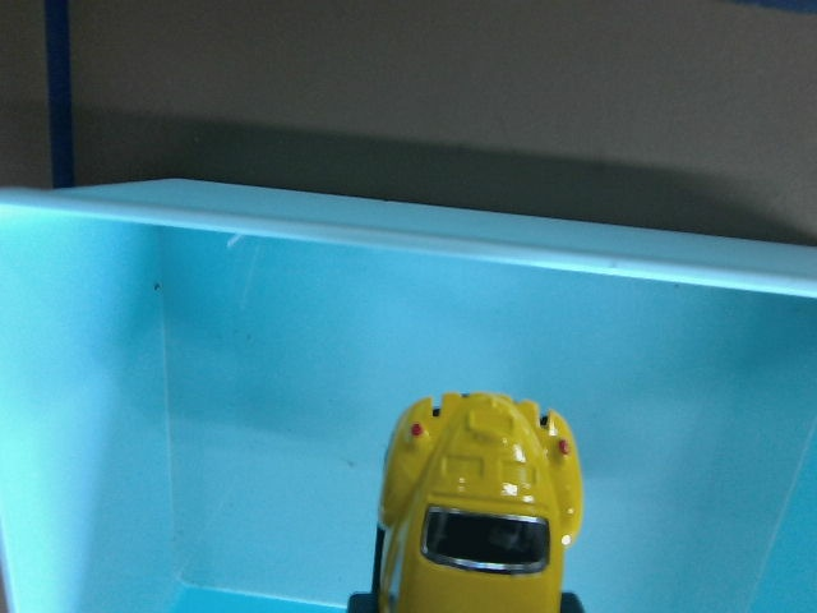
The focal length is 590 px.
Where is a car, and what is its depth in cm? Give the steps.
Pixel: (481, 505)
Endpoints: (379, 502), (582, 502)
Size in the image = 582 − 379 = 203 px
Physical size ≈ 4.6 cm
Depth = focal length × physical size / size in the image = 590 × 4.6 / 203 = 13.4 cm
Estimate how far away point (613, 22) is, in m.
0.213
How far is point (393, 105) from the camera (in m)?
0.227
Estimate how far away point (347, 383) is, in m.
0.265
